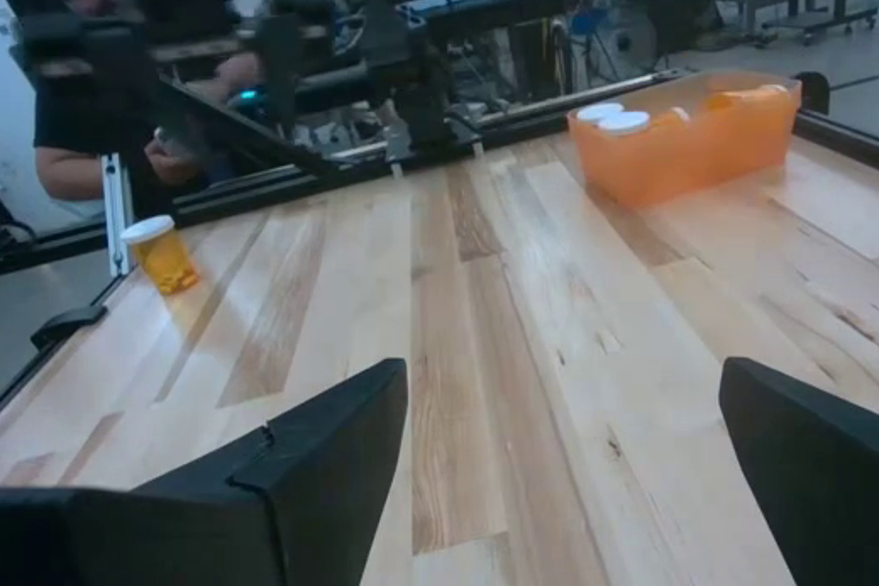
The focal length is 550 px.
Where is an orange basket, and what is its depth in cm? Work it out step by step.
Position in the image: (708, 136)
Opposite edges: (582, 167), (799, 99)
Apparent size = sqrt((799 - 582)^2 + (167 - 99)^2) = 227 px
Real size ≈ 20.3 cm
Distance from the camera = focal length * real size / apparent size = 550 * 20.3 / 227 = 49.2 cm
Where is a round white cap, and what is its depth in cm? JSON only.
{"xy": [600, 110], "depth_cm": 53.1}
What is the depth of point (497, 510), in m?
0.25
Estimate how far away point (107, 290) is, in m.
0.57
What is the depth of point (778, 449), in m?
0.09
